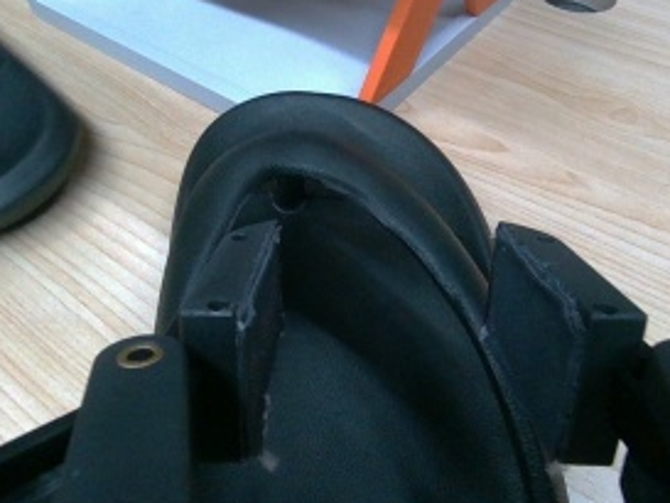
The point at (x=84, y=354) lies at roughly 7 inches from the camera.
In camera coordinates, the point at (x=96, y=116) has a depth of 10 inches.
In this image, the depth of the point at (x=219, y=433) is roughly 3 inches.
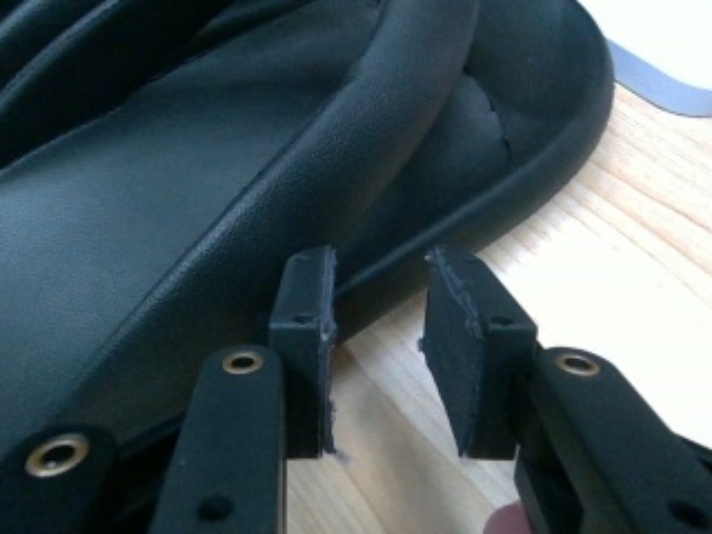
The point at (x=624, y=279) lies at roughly 6 inches from the camera.
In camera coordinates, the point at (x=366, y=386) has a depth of 5 inches.
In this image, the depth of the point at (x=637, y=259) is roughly 6 inches.
